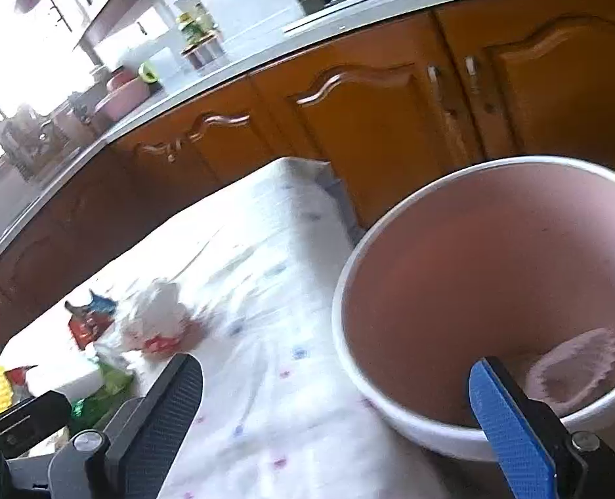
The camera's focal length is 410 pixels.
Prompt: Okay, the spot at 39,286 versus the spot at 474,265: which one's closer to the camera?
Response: The spot at 474,265.

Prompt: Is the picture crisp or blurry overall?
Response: Blurry

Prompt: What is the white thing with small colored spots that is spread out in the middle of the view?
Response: A patterned tablecloth

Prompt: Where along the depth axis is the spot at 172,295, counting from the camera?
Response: 313 mm.

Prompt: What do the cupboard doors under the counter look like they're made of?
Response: They look like they're made of reddish-brown wood.

